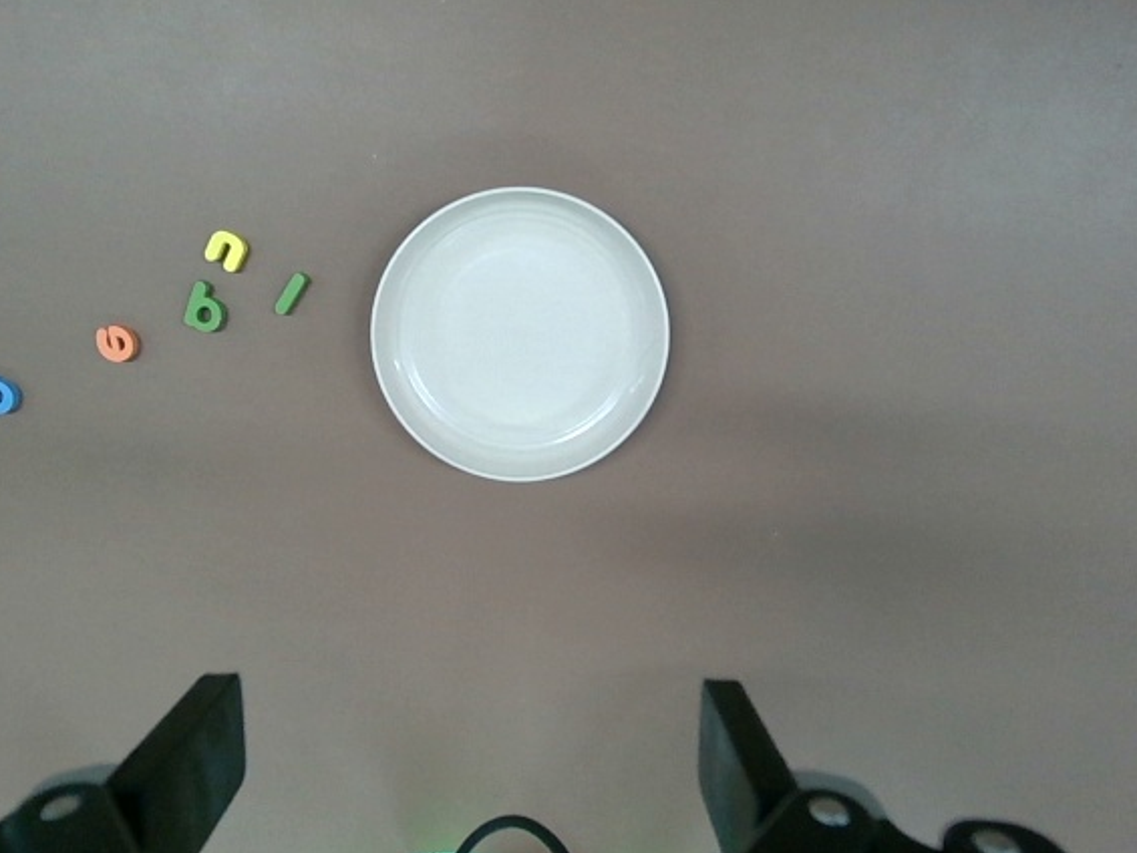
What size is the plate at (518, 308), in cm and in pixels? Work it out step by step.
Real size ≈ 19.9 cm
Edge pixels: (371, 333), (669, 333)
Size in pixels = 669 − 371 = 298 px
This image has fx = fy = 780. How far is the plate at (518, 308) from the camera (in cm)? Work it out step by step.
Distance from the camera = focal length × real size ÷ size in pixels = 780 × 19.9 ÷ 298 = 52.1 cm
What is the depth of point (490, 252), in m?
0.525
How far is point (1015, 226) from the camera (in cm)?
51.9
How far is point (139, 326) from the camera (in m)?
0.547
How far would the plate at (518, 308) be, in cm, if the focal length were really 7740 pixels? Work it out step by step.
Distance from the camera = focal length × real size ÷ size in pixels = 7740 × 19.9 ÷ 298 = 516.9 cm
